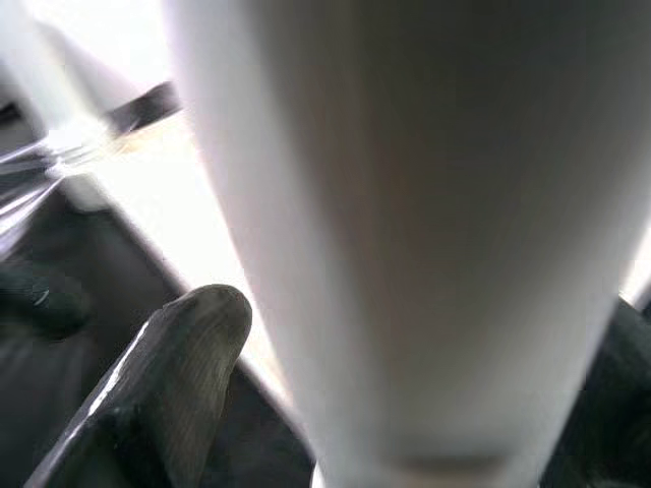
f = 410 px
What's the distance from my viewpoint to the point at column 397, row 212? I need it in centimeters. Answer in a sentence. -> In this image, the depth of the point at column 397, row 212 is roughly 5.1 centimetres.
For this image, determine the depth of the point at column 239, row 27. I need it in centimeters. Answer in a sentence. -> In camera coordinates, the point at column 239, row 27 has a depth of 6.1 centimetres.
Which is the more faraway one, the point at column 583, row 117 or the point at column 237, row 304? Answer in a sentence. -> Between the point at column 583, row 117 and the point at column 237, row 304, the more distant from the lens is the point at column 237, row 304.
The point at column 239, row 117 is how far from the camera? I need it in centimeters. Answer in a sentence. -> The distance between the lens and the point at column 239, row 117 is 6.8 centimetres.
